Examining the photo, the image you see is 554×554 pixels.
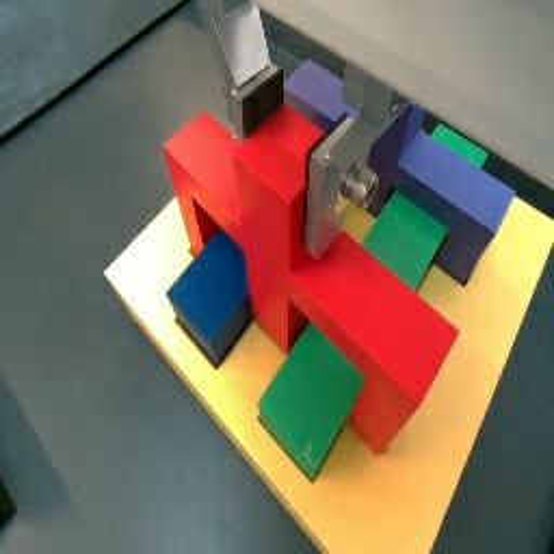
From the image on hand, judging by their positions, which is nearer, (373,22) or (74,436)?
(373,22)

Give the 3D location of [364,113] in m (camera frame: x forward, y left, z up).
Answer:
(0.111, -0.031, 0.040)

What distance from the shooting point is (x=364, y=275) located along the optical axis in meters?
0.143

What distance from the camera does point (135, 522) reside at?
0.222 meters

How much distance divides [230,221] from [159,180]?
198mm

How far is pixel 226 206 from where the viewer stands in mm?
168

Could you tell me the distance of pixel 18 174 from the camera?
346 mm

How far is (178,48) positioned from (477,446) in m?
0.443

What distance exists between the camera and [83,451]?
0.790ft

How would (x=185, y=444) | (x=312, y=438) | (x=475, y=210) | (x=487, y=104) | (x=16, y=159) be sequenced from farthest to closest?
(x=16, y=159) → (x=185, y=444) → (x=475, y=210) → (x=312, y=438) → (x=487, y=104)

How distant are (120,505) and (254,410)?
11.4cm

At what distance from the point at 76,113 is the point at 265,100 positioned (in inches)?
13.36

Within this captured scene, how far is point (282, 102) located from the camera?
0.465 feet

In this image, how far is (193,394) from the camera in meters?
0.254

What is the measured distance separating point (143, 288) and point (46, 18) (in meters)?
0.316

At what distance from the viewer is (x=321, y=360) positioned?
172mm

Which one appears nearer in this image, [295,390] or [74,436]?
[295,390]

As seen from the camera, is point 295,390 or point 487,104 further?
point 295,390

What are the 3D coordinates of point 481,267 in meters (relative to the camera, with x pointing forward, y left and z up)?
(0.228, -0.143, 0.005)

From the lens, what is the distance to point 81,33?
394 millimetres

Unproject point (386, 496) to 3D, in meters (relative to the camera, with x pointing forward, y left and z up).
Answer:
(0.175, -0.060, -0.086)

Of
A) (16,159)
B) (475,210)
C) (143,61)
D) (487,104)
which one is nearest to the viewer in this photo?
(487,104)

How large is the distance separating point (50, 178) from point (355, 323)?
1.131ft
